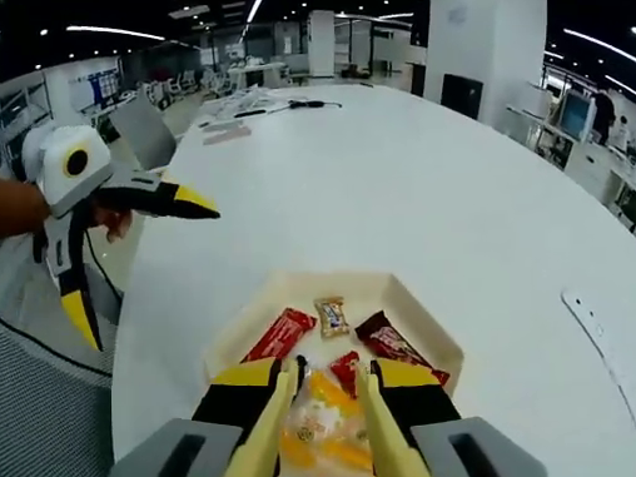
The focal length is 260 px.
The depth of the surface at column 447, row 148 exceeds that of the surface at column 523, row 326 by 0.405 m.
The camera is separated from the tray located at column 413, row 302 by 0.238 m.
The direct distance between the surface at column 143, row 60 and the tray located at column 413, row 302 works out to 7.573 m.
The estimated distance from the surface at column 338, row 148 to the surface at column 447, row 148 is 0.308 m.
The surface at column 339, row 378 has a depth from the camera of 0.201 m.
